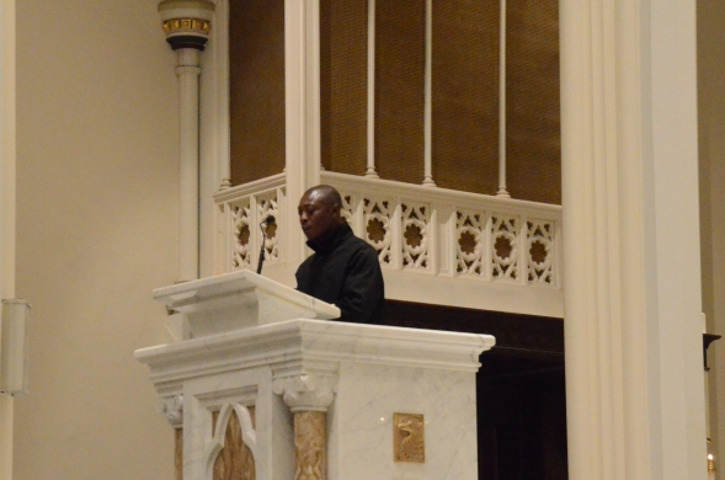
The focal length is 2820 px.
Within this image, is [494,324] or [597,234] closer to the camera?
[597,234]

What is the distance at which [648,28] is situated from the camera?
1465 cm

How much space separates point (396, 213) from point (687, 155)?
630 cm

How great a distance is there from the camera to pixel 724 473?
2488 centimetres

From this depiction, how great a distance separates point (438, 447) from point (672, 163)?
401 cm

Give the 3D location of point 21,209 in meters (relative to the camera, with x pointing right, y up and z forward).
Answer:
(-2.53, 0.22, 20.84)

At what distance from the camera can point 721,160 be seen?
2568cm

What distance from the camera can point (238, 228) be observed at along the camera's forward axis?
21.3 m

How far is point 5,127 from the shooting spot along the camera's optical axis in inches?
483

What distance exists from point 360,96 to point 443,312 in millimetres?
1697

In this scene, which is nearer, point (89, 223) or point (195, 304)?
point (195, 304)

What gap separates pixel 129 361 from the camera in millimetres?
21436

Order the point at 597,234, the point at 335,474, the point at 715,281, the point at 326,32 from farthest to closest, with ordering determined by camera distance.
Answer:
the point at 715,281 > the point at 326,32 > the point at 597,234 > the point at 335,474

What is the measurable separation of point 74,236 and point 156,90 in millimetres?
1505

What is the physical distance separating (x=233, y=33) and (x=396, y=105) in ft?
5.32

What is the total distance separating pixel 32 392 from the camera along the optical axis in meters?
20.6

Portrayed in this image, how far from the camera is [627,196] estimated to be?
14.5m

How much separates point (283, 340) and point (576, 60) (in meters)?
5.00

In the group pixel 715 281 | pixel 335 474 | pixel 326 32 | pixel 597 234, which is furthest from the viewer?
pixel 715 281

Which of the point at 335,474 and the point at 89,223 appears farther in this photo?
the point at 89,223

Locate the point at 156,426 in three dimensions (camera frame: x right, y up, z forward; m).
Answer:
(-1.58, -1.43, 21.59)

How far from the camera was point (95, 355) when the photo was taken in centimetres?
2118

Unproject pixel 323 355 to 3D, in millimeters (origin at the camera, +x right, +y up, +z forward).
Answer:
(-145, -423, 10341)
